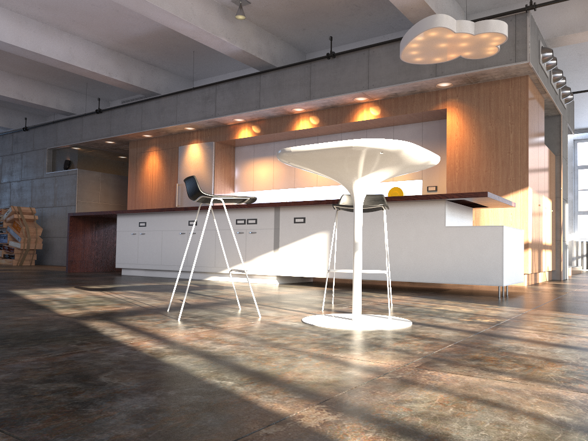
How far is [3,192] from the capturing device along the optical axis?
12.9 meters

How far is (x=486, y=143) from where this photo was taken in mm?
6805

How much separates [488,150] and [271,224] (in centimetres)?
309

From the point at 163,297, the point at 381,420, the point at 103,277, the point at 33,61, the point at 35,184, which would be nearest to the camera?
the point at 381,420

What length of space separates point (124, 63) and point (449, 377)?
30.9 ft

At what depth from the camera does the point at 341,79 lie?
7.52m

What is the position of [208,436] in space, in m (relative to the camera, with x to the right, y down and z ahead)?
(-0.22, 0.43, 1.07)

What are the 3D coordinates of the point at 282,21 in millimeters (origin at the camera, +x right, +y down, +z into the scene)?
(-514, -3267, 7906)

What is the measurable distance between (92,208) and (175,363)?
10.8 m

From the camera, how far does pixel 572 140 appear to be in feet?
48.1

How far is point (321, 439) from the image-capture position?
1060 mm

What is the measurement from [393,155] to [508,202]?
311cm

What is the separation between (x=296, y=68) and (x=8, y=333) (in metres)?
6.54

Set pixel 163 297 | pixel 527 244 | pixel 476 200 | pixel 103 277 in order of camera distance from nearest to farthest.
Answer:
pixel 163 297
pixel 476 200
pixel 527 244
pixel 103 277

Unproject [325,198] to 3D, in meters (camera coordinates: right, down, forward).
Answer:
(0.18, -0.59, 9.10)

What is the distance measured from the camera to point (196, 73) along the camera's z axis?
33.7ft

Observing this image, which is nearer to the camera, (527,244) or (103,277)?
(527,244)

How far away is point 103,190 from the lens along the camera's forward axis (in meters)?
11.7

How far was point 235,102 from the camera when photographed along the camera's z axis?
868cm

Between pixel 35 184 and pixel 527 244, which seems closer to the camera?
pixel 527 244

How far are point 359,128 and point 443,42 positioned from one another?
301 centimetres

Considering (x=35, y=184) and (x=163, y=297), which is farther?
(x=35, y=184)

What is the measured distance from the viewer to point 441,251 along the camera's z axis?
492 cm
